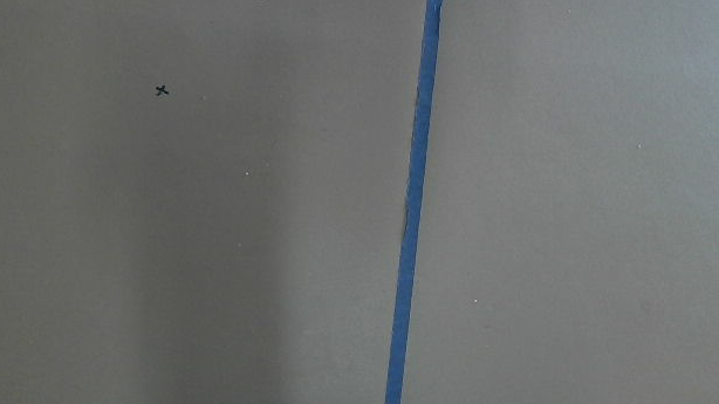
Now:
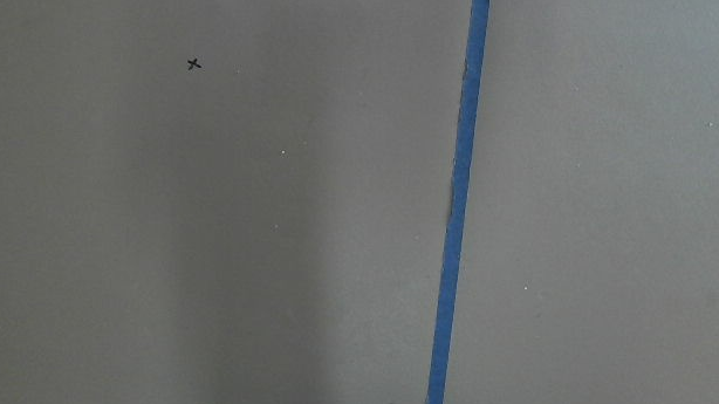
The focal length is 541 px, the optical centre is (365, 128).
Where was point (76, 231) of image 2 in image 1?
[44, 251]
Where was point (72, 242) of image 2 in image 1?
[39, 263]
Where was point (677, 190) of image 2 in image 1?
[611, 207]
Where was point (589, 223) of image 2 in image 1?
[533, 238]
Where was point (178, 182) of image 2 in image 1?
[145, 203]
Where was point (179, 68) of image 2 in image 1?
[148, 94]
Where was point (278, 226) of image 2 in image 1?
[241, 244]
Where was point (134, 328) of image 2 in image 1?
[99, 346]
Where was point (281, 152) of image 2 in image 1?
[245, 174]
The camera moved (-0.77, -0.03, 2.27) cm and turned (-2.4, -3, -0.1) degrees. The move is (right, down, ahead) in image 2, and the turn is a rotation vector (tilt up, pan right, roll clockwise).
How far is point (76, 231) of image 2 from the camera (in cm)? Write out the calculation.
Same point in image 1: (44, 251)
Lens distortion: small
Corrected for the turn = (44, 251) rotated by (2.4, 3, 0.1) degrees = (83, 224)
Disparity in x = 83 − 76 = 7 px, too small to triangulate
Depth ≈ 33.4 cm
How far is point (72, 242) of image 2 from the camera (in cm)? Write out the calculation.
Same point in image 1: (39, 263)
Lens distortion: small
Corrected for the turn = (39, 263) rotated by (2.4, 3, 0.1) degrees = (79, 235)
Disparity in x = 79 − 72 = 7 px, too small to triangulate
Depth ≈ 33.5 cm
